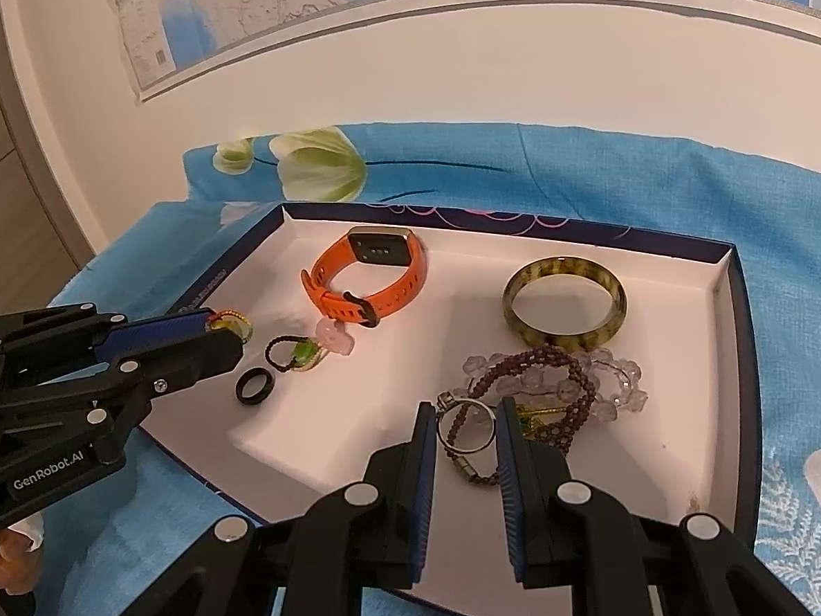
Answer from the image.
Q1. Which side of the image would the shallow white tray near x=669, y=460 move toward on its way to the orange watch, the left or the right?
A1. Left.

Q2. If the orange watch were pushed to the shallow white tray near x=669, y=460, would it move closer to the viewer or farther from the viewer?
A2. Closer.

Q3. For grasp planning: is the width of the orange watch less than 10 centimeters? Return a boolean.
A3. True

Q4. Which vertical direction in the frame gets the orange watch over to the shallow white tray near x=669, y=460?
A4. Down.

